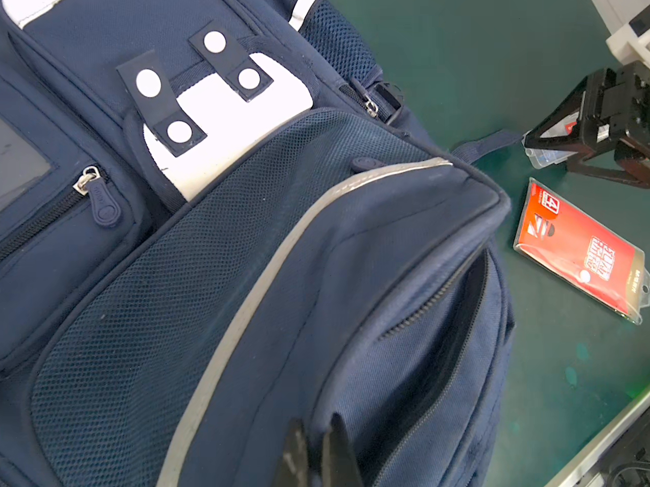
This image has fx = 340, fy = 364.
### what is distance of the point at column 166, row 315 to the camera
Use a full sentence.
Measured from the camera, the point at column 166, row 315 is 16.7 centimetres away.

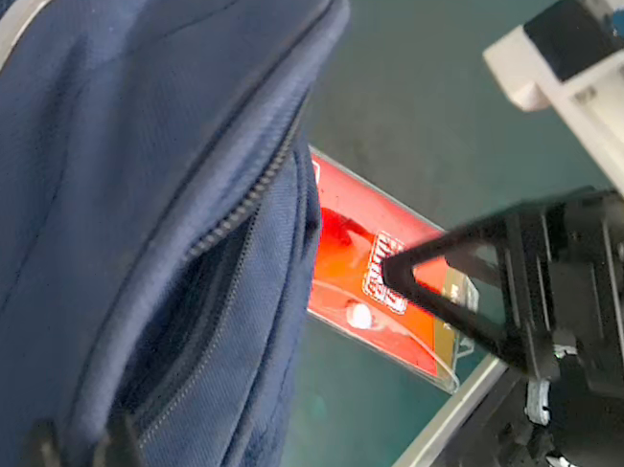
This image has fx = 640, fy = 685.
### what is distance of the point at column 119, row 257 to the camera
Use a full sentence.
Measured from the camera, the point at column 119, row 257 is 10.9 centimetres away.

